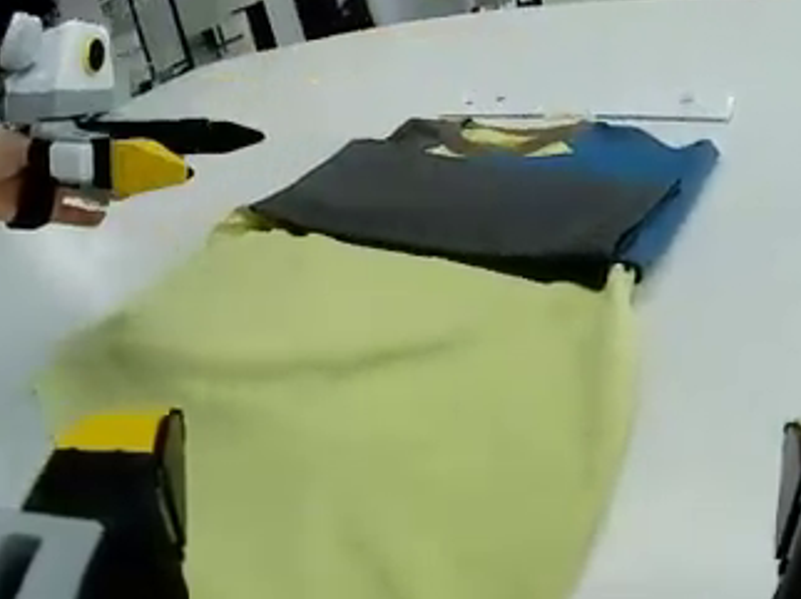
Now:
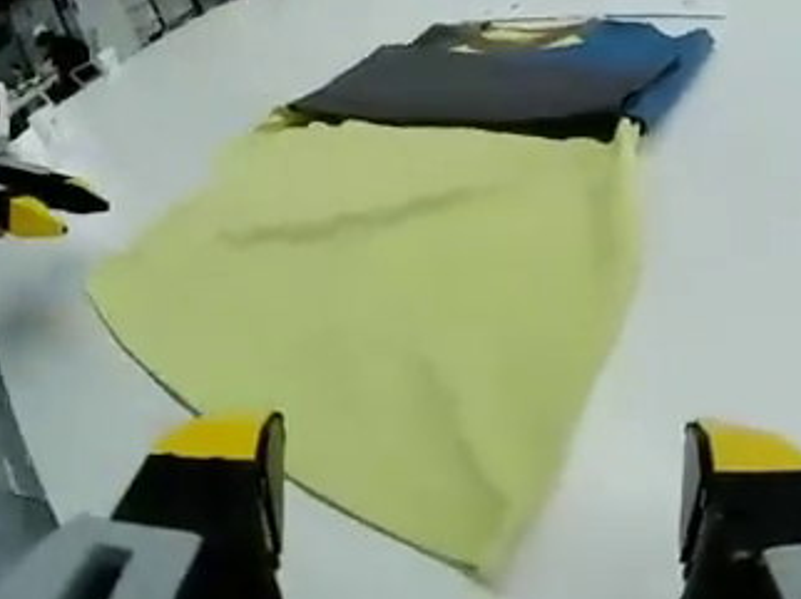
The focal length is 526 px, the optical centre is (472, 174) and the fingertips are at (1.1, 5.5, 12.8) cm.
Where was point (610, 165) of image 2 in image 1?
[601, 319]
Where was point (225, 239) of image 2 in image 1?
[172, 367]
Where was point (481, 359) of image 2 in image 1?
[444, 563]
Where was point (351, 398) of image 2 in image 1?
[299, 590]
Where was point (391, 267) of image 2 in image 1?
[347, 434]
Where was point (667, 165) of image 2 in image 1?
[664, 308]
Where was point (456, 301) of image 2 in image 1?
[418, 489]
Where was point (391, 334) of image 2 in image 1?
[344, 519]
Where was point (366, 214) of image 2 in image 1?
[326, 359]
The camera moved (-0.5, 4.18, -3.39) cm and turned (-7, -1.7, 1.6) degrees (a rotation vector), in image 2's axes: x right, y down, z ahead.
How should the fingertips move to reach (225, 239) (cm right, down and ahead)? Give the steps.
Match in image 1: (172, 367)
Lens distortion: too large to triangulate
Depth ≈ 31.2 cm
Right of the camera ≈ -16.0 cm
Down from the camera ≈ 4.2 cm
From the fingertips = (right, down, depth) - fingertips = (-16.0, 4.2, 31.2) - (1.1, 5.5, 12.8) = (-17.1, -1.3, 18.4) cm
Between the fingers? no
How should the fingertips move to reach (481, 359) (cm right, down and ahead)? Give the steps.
Match in image 1: (444, 563)
Lens distortion: too large to triangulate
Depth ≈ 18.9 cm
Right of the camera ≈ 0.3 cm
Down from the camera ≈ 6.9 cm
From the fingertips = (right, down, depth) - fingertips = (0.3, 6.9, 18.9) - (1.1, 5.5, 12.8) = (-0.8, 1.4, 6.1) cm
Between the fingers? no
